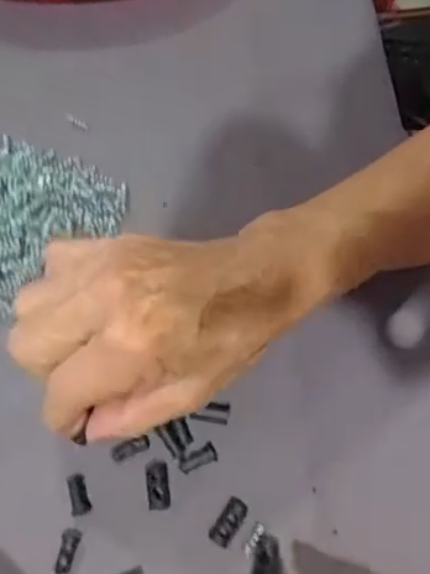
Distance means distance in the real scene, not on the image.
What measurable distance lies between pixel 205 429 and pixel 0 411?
0.095 metres

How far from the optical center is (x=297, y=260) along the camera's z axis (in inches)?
11.41

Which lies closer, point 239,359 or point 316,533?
point 239,359

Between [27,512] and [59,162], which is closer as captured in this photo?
[27,512]

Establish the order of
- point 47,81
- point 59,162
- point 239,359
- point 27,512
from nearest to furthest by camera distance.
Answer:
1. point 239,359
2. point 27,512
3. point 59,162
4. point 47,81

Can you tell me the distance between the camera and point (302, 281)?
285 mm

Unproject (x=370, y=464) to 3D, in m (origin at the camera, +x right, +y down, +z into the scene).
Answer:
(0.071, 0.081, 0.325)

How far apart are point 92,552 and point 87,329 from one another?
0.101 meters

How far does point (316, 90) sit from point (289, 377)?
166 millimetres

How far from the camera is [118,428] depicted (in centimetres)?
30.0

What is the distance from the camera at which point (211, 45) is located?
423 mm

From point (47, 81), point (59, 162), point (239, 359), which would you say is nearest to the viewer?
point (239, 359)

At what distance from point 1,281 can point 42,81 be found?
141 mm

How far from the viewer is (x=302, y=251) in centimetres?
29.2

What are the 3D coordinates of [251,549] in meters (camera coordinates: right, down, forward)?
(0.015, 0.110, 0.298)

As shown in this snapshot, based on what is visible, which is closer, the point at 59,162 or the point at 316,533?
the point at 316,533

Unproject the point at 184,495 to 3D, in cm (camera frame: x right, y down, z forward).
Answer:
(-1.3, 9.1, 31.2)

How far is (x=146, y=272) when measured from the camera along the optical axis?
277 millimetres

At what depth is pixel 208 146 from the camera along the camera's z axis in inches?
16.24

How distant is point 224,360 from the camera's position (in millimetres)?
276

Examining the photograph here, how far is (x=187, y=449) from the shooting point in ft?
1.038

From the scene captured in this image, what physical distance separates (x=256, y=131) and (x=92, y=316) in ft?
0.591

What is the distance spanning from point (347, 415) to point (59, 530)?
0.451 ft
